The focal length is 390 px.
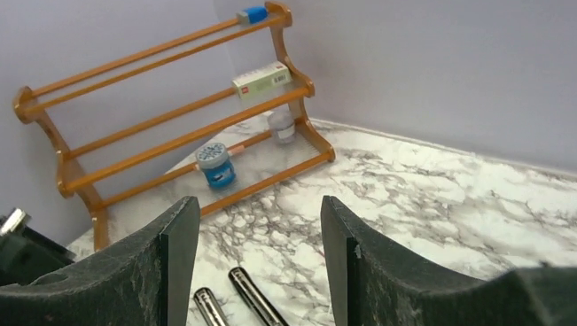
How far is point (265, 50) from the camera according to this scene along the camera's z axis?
0.934 m

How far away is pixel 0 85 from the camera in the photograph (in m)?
0.647

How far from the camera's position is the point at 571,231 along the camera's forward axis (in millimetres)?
556

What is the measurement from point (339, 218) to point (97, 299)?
0.235 ft

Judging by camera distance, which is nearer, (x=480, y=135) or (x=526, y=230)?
(x=526, y=230)

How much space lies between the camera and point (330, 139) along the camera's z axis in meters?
0.869

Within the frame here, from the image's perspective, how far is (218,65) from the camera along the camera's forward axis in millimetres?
1003

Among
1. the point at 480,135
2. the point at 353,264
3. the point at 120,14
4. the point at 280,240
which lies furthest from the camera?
the point at 120,14

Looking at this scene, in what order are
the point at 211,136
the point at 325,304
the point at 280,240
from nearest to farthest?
the point at 325,304, the point at 280,240, the point at 211,136

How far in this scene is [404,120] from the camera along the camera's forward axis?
2.611 feet

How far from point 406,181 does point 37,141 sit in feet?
2.292

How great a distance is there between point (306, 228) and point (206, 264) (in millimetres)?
180

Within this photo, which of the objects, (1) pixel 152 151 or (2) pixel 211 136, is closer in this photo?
(1) pixel 152 151

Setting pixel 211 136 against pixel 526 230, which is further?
pixel 211 136

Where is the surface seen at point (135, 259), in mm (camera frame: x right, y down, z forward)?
(-34, 21, 84)

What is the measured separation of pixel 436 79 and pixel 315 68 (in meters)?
0.271

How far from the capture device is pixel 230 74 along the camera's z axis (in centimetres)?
104.3

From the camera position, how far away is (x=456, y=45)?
2.078 feet

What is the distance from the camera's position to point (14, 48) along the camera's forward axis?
65.0 centimetres

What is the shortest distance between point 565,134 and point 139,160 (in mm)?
701

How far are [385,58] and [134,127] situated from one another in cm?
51.5

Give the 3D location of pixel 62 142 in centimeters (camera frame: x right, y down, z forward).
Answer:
(-42.7, -3.9, 70.6)

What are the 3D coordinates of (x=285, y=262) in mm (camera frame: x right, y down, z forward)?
(-5, 159, 617)
